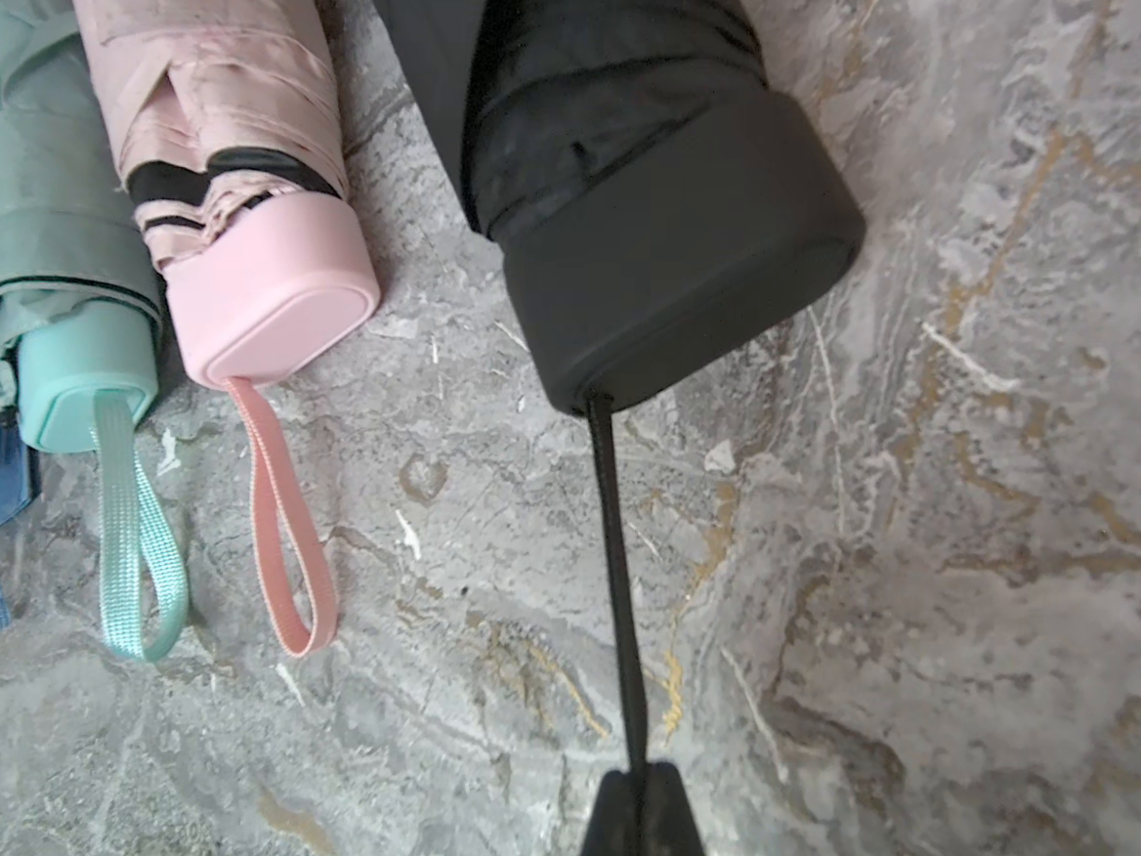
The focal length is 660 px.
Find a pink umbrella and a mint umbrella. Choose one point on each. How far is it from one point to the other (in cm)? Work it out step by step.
Pink umbrella: pixel (196, 11), depth ~ 15.6 cm
Mint umbrella: pixel (53, 276), depth ~ 17.9 cm
Difference in the image plane ~ 7.7 cm
Depth difference = 17.9 - 15.6 = 2.3 cm
Total distance = sqrt(difference in the image plane**2 + depth difference**2) = sqrt(7.7**2 + 2.3**2) = 8.0 cm
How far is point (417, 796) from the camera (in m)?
0.154
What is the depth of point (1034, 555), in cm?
10.5
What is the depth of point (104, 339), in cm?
18.4
